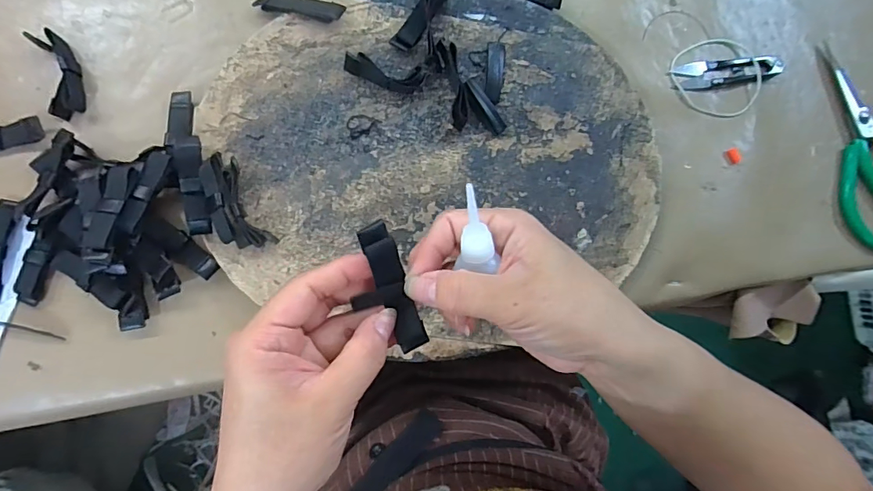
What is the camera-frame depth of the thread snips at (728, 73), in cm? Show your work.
Edges: (674, 76), (784, 67)
Real size parallel to the image plane ≈ 9.5 cm
Size in the image = sqrt((784 - 674)^2 + (76 - 67)^2) = 110 px
Focal length ≈ 460 px
Distance from the camera = focal length * real size / size in the image = 460 * 9.5 / 110 = 39.7 cm
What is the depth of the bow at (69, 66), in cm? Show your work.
Edges: (44, 28), (72, 114)
Real size parallel to the image plane ≈ 6.6 cm
Size in the image = sqrt((72 - 44)^2 + (114 - 28)^2) = 90 px
Distance from the camera = focal length * real size / size in the image = 460 * 6.6 / 90 = 33.7 cm
